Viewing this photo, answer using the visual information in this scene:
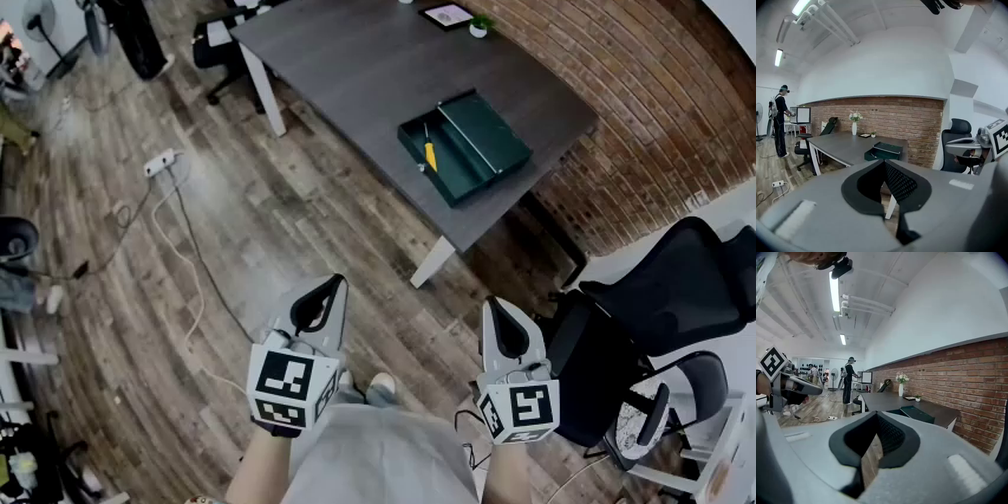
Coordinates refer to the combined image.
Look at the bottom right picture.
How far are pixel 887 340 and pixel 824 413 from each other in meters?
2.576

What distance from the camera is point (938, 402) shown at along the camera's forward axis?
2.553 feet

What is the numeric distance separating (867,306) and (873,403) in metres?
2.052

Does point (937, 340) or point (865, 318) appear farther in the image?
point (865, 318)

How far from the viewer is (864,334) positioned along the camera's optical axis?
10.229 feet

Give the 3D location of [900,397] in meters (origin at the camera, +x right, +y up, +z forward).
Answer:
(0.301, -0.308, 1.152)

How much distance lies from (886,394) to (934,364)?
2.991 ft

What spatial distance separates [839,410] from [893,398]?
5.594ft

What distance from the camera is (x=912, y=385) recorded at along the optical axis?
1.228 meters

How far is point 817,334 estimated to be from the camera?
2916 mm

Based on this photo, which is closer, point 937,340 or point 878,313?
point 937,340

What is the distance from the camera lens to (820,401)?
7.440ft

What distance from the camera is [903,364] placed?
1.441 m

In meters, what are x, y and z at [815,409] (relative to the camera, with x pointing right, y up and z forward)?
(-1.918, -0.941, 1.631)

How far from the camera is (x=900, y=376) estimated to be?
116.4cm

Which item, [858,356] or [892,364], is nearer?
[892,364]

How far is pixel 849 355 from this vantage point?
4.155 metres
